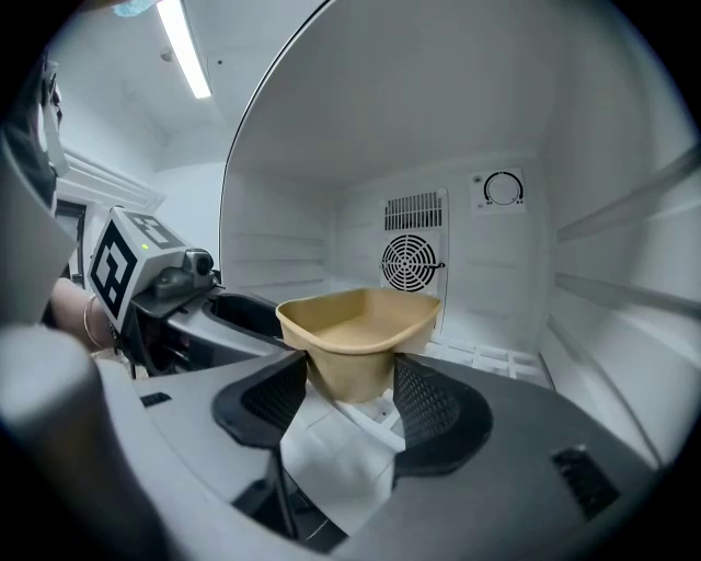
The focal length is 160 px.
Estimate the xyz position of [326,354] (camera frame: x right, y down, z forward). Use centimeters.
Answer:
(-1.3, 4.3, 8.6)

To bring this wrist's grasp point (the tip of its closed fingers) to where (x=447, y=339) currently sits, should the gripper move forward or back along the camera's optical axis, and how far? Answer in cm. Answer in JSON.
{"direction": "forward", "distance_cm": 9.1}

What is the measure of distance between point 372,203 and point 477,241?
0.566 ft

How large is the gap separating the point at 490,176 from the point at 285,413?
285 mm

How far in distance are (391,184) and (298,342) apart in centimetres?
25.5

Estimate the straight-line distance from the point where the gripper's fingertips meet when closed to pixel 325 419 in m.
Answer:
0.22

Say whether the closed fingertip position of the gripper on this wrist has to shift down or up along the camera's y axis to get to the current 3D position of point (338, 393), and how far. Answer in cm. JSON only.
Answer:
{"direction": "down", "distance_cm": 2.0}

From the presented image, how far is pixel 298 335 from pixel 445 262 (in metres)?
0.19

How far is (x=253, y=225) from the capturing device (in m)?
0.23

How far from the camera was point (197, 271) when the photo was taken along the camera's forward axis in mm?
124

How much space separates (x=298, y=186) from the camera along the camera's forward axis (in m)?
0.26

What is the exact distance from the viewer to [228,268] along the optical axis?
8.44 inches

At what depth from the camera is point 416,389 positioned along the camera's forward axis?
0.07m

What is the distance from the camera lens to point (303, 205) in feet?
0.93

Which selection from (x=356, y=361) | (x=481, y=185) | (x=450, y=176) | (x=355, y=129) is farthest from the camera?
(x=450, y=176)

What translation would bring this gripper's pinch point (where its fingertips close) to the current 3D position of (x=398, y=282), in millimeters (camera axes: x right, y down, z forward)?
(76, -45, 130)

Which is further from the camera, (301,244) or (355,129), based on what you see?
(301,244)

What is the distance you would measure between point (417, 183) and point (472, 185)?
0.08m

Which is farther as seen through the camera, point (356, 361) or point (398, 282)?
point (398, 282)

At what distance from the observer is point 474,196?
0.16 m

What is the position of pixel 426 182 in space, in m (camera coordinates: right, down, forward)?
(0.106, -0.132, 0.202)

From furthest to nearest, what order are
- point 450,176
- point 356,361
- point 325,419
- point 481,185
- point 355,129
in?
point 325,419 → point 450,176 → point 481,185 → point 355,129 → point 356,361

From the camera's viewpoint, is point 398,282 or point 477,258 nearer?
point 477,258

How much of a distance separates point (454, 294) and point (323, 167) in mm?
244

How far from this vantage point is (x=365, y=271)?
0.29 metres

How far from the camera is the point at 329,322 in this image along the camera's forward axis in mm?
159

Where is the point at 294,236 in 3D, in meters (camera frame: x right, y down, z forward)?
(-0.102, -0.073, 0.284)
